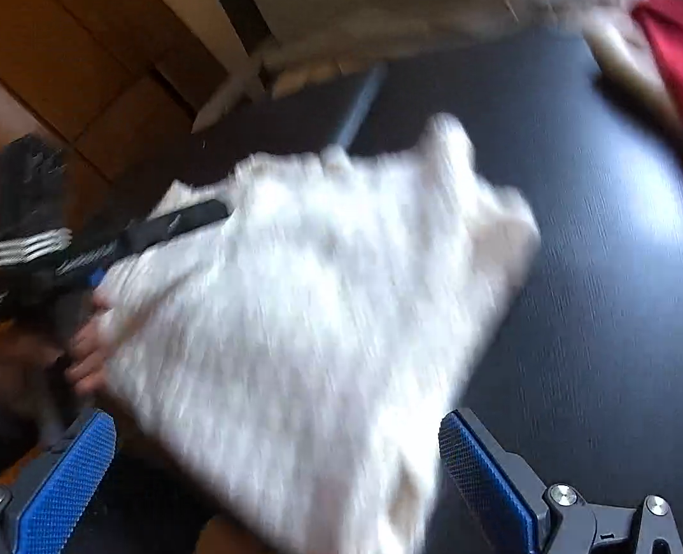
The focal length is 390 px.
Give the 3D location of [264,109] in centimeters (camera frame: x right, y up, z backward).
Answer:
(-12.5, 29.3, -62.8)

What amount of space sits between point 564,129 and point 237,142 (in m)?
0.483

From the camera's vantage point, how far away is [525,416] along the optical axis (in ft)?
0.570

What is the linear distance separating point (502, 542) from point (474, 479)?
0.89 inches

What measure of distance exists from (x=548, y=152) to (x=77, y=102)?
136.5cm

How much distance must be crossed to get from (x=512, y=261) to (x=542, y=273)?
2.1 centimetres

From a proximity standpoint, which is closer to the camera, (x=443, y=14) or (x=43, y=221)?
(x=43, y=221)

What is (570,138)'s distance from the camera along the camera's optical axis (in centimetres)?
26.8

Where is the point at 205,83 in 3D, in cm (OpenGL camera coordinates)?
(-52.9, 81.0, -139.6)

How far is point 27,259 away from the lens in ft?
0.663

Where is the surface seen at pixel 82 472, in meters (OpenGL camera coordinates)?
(-0.068, -0.054, -0.079)

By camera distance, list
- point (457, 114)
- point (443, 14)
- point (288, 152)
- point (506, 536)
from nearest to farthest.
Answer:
1. point (506, 536)
2. point (457, 114)
3. point (288, 152)
4. point (443, 14)

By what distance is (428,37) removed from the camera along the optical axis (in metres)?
0.694

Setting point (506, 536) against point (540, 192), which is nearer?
point (506, 536)

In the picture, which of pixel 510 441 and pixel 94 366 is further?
pixel 94 366

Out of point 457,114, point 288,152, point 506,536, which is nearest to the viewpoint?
point 506,536

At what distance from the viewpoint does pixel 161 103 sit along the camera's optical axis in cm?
125.8

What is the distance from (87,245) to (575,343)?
30.2 centimetres

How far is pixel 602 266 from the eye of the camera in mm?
199

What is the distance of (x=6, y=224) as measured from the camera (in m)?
0.198

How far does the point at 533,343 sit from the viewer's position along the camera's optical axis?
196 millimetres

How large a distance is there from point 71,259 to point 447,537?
0.922 feet

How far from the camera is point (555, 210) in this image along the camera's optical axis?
0.786 ft
